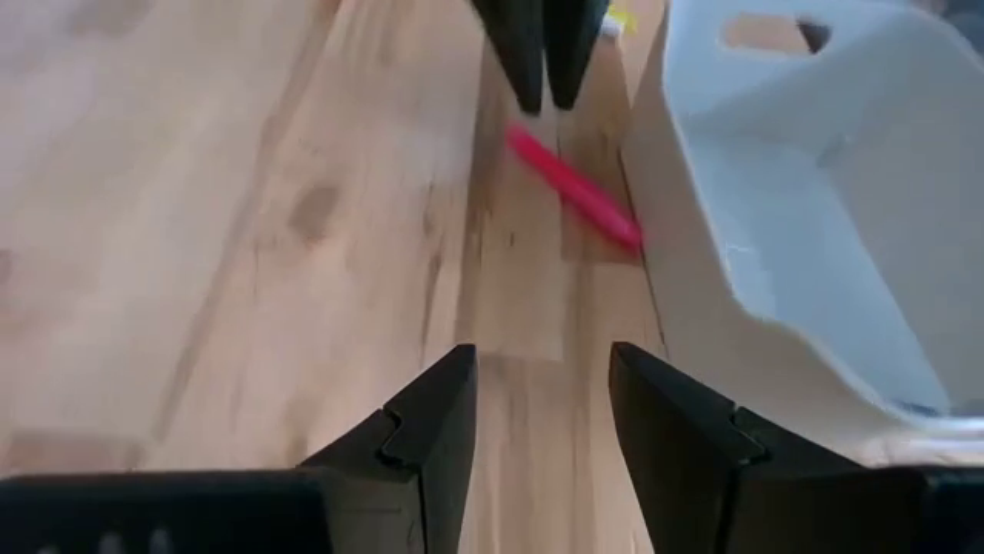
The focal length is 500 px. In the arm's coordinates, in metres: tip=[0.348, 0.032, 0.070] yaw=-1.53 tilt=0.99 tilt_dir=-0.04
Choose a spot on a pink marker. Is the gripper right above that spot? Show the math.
Pink marker: pixel (578, 191)
Going straight down, the gripper lands at: (506, 460)
Gap right in the image ≈ 0.034 m
Gap up in the image ≈ 0.123 m
Image right, in the arm's axes = (cos(yaw), sin(yaw)) = (cos(-1.53), sin(-1.53)) = (0.041, -0.999)
Image up, in the arm's axes = (-sin(yaw), cos(yaw)) = (0.999, 0.041)
Move = gap right * image right + gap up * image up = 0.034 * (0.041, -0.999) + 0.123 * (0.999, 0.041) = (0.124, -0.029) m
New position = tip + move = (0.348, 0.032) + (0.124, -0.029) = (0.472, 0.003) m
Distance to move = sqrt(0.124^2 + (-0.029)^2) = 0.127 m
Lined up (within 0.02 m)? 0.127 >= 0.02, so no
